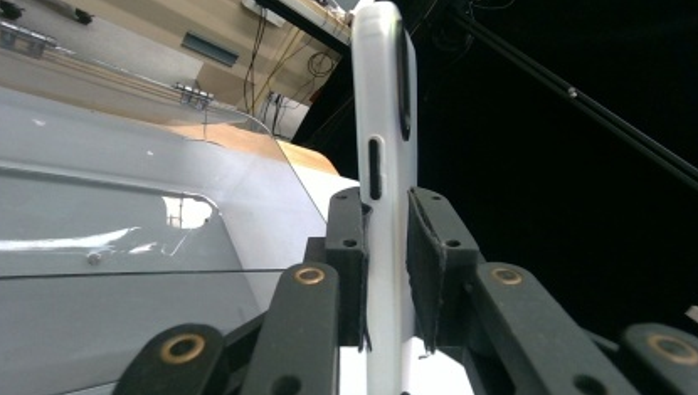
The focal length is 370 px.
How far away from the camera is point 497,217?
117.3cm

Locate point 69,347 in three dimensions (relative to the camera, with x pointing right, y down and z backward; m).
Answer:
(-0.121, 0.065, -0.157)

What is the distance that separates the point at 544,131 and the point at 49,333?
118.7 cm

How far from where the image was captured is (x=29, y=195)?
24.6 centimetres

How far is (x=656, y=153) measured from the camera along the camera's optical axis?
2.819ft

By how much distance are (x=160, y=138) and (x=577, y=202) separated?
106.0cm

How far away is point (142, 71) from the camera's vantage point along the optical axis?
1690mm

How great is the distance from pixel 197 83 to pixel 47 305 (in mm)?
2049

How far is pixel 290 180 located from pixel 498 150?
1.044 m

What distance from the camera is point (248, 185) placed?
1.097 feet

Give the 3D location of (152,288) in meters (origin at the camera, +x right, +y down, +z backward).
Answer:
(-0.083, 0.038, -0.154)

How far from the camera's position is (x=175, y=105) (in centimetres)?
28.1

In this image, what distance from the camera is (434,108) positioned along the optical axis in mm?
1386

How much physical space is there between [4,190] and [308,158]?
432mm

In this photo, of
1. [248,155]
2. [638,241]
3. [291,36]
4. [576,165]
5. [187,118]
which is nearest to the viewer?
[187,118]

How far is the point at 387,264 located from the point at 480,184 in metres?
1.204

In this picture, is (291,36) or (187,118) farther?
(291,36)

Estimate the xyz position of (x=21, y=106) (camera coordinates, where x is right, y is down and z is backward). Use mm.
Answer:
(-211, -59, -233)

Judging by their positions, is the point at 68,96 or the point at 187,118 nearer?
the point at 68,96

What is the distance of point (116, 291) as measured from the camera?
14.4 centimetres

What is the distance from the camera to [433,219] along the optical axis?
0.289 ft

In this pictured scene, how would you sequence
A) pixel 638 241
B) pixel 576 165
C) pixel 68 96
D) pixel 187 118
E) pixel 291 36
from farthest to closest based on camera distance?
pixel 291 36 → pixel 576 165 → pixel 638 241 → pixel 187 118 → pixel 68 96

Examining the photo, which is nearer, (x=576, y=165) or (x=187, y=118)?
(x=187, y=118)
